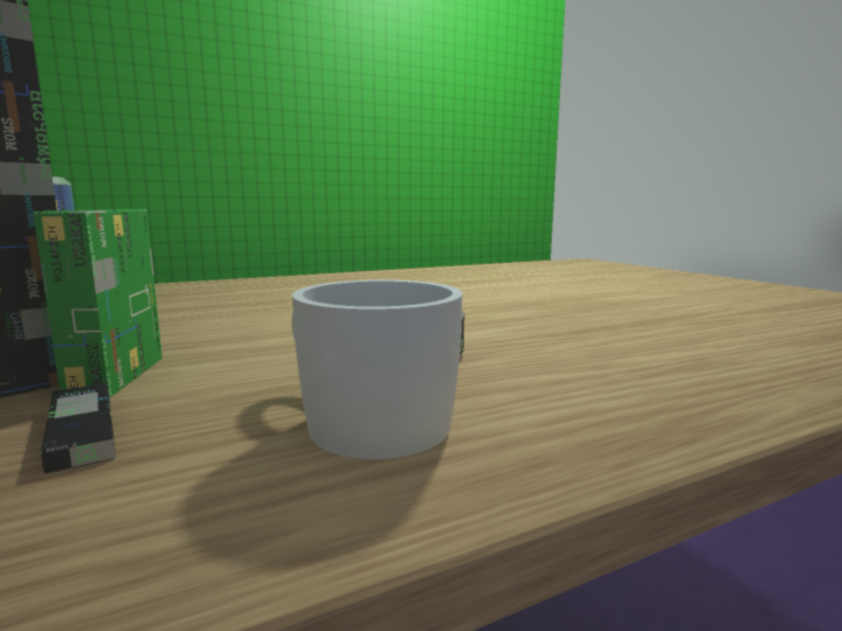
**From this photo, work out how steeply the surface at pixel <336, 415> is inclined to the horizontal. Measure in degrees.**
84°

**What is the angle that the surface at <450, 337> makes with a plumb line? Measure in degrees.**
1°

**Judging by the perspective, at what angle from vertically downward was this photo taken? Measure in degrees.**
78°

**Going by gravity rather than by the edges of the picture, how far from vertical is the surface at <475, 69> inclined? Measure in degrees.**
0°

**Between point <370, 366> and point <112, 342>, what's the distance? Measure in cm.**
17.3 centimeters

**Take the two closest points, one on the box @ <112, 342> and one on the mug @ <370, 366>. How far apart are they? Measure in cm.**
9.8 centimeters

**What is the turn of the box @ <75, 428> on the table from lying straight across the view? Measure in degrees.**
58°

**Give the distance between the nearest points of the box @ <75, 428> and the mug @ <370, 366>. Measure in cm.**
7.8 centimeters

